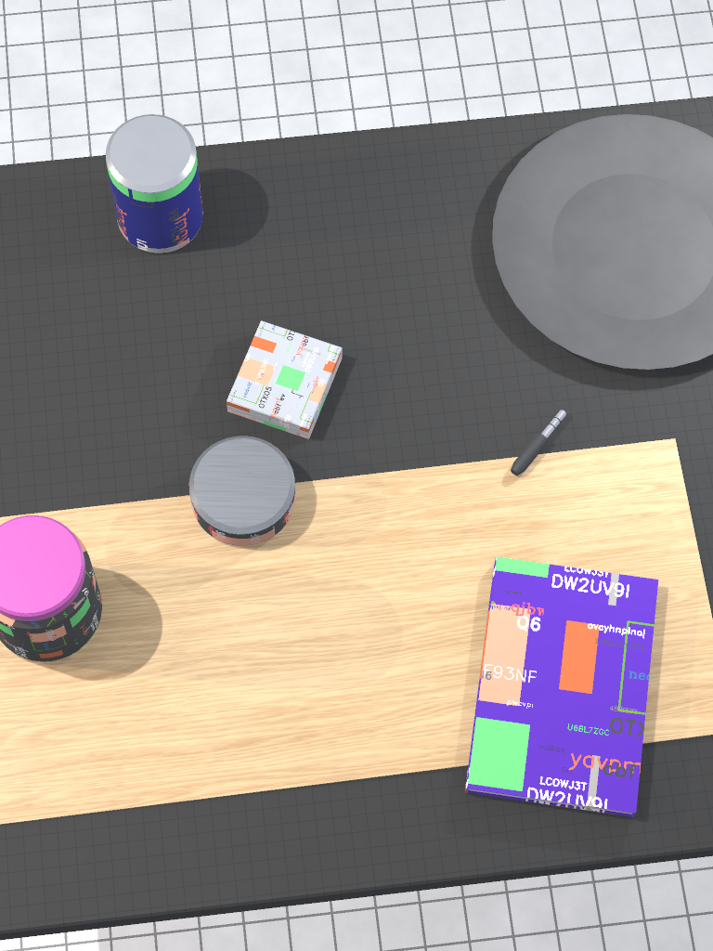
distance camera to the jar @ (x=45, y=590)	5 feet
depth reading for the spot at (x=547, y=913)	7 feet
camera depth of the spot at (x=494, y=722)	5 feet
